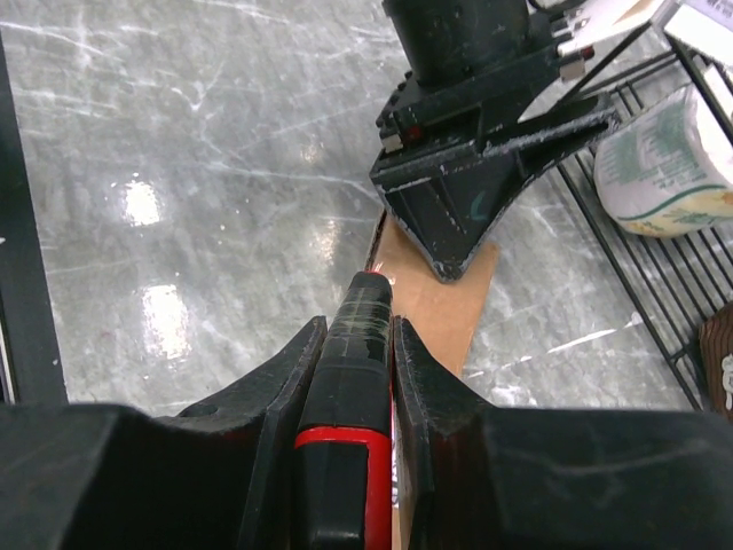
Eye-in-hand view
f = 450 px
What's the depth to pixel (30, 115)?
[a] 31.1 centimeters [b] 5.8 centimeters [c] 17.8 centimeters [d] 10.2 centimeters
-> a
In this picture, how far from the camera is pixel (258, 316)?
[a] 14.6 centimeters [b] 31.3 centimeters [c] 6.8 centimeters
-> b
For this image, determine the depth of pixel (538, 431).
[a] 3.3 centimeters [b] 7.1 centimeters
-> a
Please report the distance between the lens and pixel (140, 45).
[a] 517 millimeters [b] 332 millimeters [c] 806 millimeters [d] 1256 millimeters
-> b
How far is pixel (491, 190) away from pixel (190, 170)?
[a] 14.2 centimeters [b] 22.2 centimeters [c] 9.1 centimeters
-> b
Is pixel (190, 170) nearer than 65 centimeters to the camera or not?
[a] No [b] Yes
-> b
